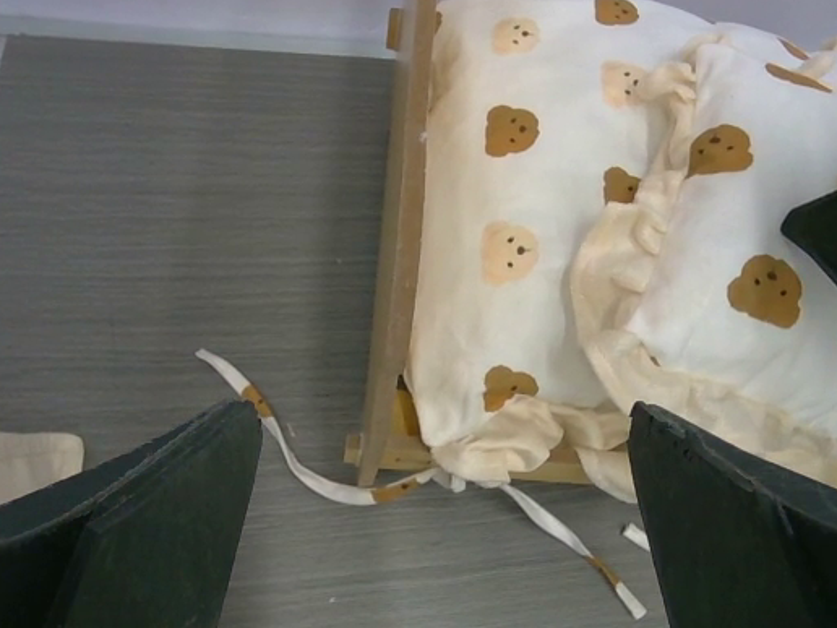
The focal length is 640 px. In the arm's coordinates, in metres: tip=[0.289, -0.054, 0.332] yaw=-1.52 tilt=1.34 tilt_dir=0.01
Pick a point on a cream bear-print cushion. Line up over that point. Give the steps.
Cream bear-print cushion: at (721, 325)
Spot straight below the gripper: (367, 568)
Offset right in the image ≈ 0.155 m
Offset up in the image ≈ 0.093 m
Image right, in the arm's axes = (cos(yaw), sin(yaw)) = (cos(-1.52), sin(-1.52)) = (0.051, -0.999)
Image up, in the arm's axes = (-sin(yaw), cos(yaw)) = (0.999, 0.051)
Move = offset right · image right + offset up · image up = 0.155 · (0.051, -0.999) + 0.093 · (0.999, 0.051) = (0.101, -0.150) m
Target = tip + move = (0.289, -0.054) + (0.101, -0.150) = (0.390, -0.204) m
Distance to move = √(0.101² + (-0.150)²) = 0.181 m
Lined up before moving (within 0.02 m)? 0.181 ≥ 0.02, so no
